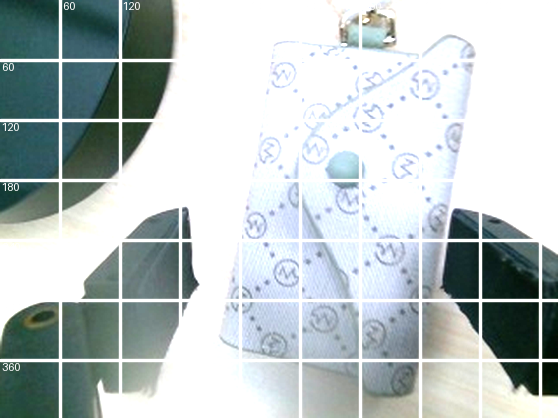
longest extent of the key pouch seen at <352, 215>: 10 cm
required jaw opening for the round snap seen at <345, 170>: 1 cm
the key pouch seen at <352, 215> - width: 6 cm
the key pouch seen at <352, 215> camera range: 11 cm
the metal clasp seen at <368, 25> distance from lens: 13 cm
